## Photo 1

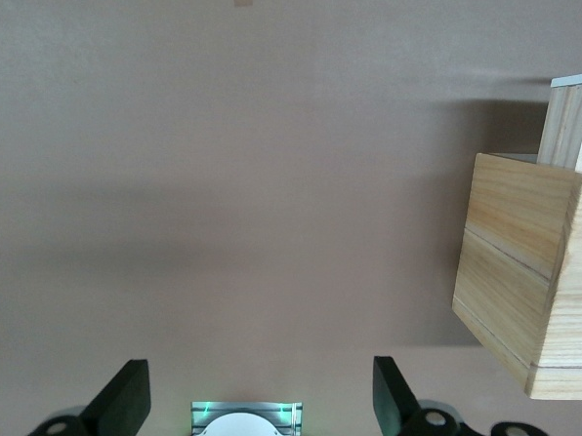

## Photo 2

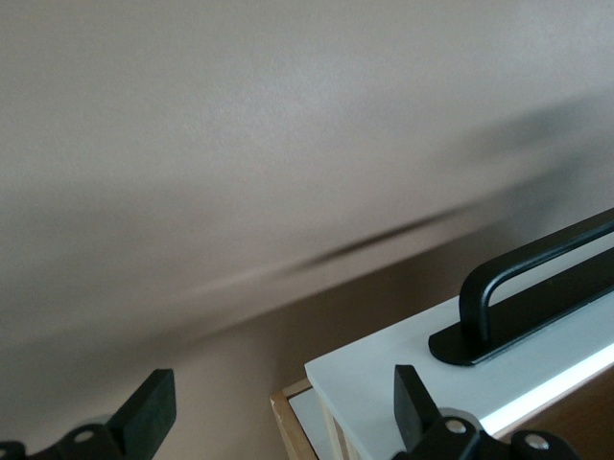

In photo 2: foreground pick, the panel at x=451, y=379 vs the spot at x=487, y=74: the panel at x=451, y=379
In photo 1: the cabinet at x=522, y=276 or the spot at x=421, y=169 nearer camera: the cabinet at x=522, y=276
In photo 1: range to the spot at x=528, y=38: 20.2 inches
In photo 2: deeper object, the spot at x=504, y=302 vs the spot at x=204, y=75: the spot at x=204, y=75
